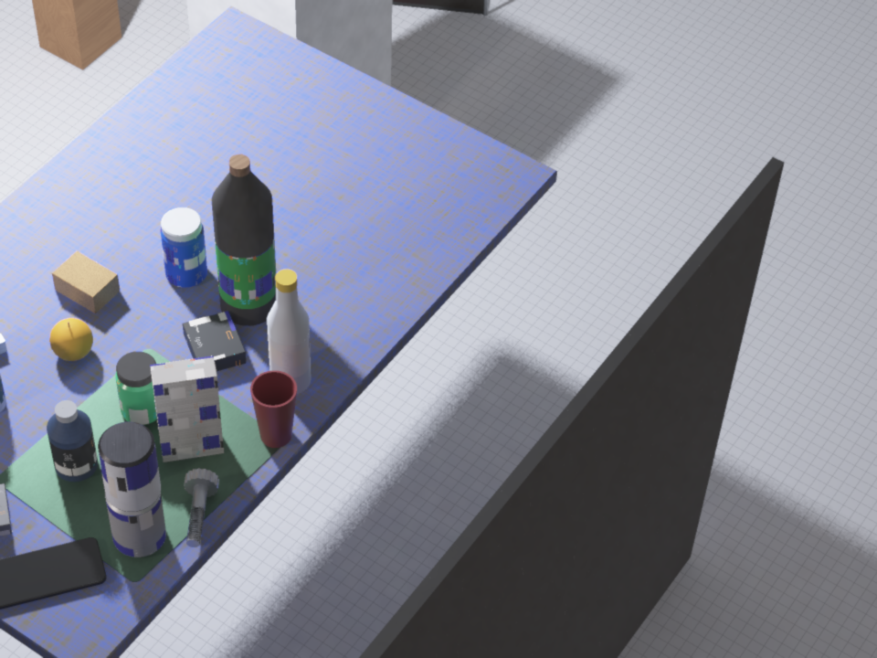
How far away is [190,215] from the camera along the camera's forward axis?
9.695 ft

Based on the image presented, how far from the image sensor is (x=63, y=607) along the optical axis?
2653mm

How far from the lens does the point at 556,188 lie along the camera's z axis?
433.6 centimetres

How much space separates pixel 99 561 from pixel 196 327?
41.8 cm

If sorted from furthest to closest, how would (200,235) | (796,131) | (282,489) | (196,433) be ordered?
(796,131) > (282,489) > (200,235) > (196,433)

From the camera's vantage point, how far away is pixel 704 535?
3.763 metres

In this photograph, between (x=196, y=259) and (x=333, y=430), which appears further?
(x=333, y=430)

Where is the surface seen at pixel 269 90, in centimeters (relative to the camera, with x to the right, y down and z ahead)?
(-28.4, -40.2, 330.5)

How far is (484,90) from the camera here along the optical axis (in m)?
4.530

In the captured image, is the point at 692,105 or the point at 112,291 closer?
the point at 112,291

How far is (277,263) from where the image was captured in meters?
3.059

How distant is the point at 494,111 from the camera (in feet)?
14.714

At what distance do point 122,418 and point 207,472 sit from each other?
0.190 metres

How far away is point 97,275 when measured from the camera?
2.980 metres

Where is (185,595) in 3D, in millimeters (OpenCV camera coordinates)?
(-470, 495, 3641)

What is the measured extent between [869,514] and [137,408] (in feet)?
5.347

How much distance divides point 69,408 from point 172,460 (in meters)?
0.183
